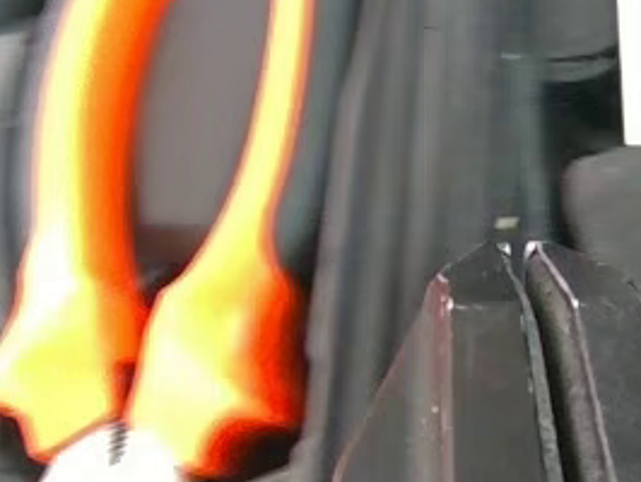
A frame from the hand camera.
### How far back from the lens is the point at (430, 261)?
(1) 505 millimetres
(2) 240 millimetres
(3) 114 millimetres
(3) 114 millimetres

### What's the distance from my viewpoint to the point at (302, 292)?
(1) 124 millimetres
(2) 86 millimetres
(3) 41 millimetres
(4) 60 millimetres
(1) 124 millimetres

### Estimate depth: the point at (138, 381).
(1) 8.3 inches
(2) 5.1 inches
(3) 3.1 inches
(2) 5.1 inches

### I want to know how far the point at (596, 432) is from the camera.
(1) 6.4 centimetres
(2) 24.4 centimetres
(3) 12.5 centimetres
(1) 6.4 centimetres

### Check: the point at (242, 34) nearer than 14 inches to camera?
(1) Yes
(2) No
(1) Yes

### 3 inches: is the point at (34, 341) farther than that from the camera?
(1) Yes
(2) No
(1) Yes

